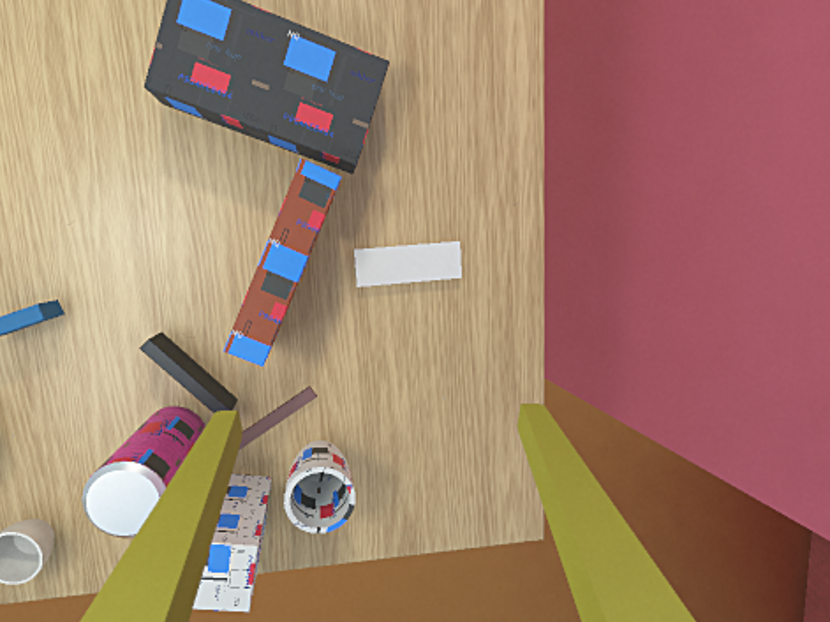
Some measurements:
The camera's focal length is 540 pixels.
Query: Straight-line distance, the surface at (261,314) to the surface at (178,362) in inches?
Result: 4.0
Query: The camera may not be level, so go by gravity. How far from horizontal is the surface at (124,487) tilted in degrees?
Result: 0
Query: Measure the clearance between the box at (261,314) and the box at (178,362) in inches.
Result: 1.8
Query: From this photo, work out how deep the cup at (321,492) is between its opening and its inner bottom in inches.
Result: 2.9
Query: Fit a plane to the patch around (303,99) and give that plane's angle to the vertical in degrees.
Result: 90
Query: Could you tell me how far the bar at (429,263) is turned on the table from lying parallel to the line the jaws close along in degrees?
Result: 3
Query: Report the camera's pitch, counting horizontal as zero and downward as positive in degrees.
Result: 78
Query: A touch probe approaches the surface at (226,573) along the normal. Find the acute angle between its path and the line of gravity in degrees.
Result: 0
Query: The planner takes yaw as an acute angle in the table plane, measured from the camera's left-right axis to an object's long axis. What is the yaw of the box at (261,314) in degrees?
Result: 66
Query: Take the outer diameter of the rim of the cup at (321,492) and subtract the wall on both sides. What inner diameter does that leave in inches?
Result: 1.8
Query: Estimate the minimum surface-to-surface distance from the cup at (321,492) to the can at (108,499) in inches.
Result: 3.0
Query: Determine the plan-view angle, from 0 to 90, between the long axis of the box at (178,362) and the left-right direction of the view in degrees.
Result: 46
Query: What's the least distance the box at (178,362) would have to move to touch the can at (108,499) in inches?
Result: 0.8
